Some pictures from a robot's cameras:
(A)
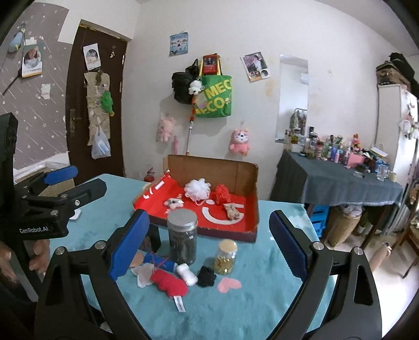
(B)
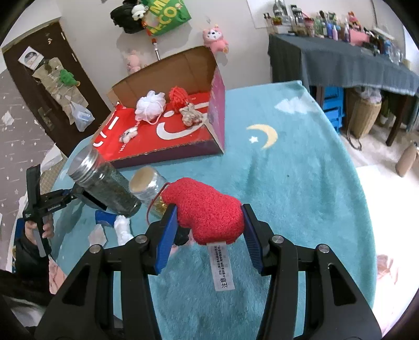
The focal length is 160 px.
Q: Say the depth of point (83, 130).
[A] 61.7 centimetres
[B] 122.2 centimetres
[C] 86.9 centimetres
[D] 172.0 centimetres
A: [B] 122.2 centimetres
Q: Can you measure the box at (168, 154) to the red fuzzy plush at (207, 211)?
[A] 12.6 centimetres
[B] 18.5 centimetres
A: [B] 18.5 centimetres
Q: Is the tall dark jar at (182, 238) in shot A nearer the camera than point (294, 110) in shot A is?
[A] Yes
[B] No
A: [A] Yes
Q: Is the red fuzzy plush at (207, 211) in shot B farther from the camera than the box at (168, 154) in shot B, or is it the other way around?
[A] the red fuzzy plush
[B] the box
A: [B] the box
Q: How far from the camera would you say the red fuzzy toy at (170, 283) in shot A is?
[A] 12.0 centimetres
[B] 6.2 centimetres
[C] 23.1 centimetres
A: [C] 23.1 centimetres
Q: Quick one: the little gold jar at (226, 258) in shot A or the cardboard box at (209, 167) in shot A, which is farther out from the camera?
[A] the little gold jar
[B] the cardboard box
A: [B] the cardboard box
